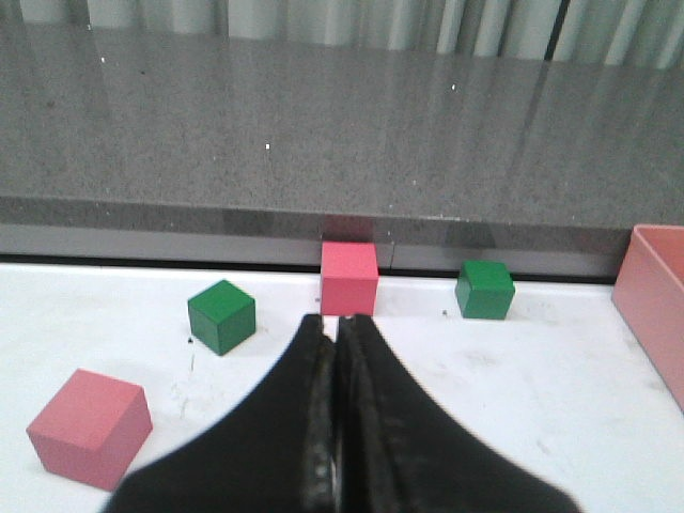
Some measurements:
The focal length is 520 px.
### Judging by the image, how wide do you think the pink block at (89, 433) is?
approximately 7.8 centimetres

